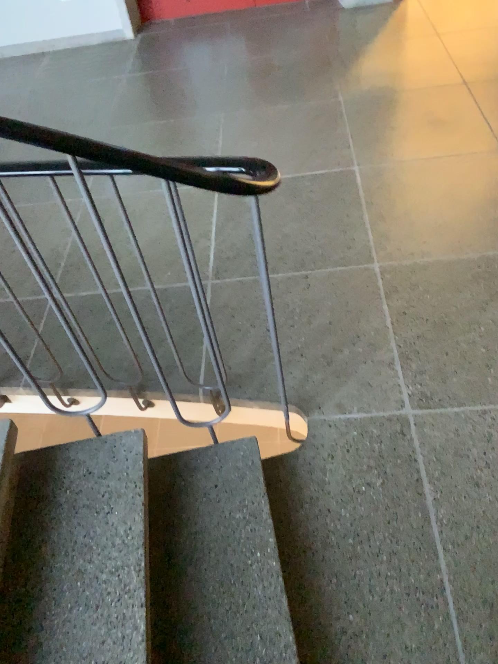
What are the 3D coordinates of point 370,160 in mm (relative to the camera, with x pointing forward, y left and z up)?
(2713, -606, 809)

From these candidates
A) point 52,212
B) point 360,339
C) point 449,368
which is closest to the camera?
point 449,368

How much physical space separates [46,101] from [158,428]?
2.75 m

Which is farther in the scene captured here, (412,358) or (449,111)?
(449,111)

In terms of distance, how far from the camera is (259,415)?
1.86 m

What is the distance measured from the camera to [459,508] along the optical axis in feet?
4.96

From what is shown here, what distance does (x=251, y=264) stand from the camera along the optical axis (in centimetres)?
229

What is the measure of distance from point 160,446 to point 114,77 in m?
2.92

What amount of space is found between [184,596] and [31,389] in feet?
3.53

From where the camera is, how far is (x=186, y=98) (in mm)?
3455

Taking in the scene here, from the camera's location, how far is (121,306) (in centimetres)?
214

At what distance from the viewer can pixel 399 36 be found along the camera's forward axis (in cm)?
365

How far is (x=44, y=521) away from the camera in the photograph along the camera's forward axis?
52.6 inches

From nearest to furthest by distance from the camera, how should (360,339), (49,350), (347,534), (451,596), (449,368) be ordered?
(451,596)
(347,534)
(449,368)
(360,339)
(49,350)

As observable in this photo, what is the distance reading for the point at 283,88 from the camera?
3.39 m

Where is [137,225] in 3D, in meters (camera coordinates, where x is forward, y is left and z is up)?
(2.53, 0.51, 0.46)

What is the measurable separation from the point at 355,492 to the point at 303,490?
0.49ft

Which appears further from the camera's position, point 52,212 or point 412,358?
point 52,212

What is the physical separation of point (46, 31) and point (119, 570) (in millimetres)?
4189

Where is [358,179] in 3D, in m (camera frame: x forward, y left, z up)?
(2.62, -0.52, 0.70)

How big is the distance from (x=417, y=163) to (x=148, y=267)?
138 cm

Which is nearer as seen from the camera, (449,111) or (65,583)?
(65,583)

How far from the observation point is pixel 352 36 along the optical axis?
12.3 feet
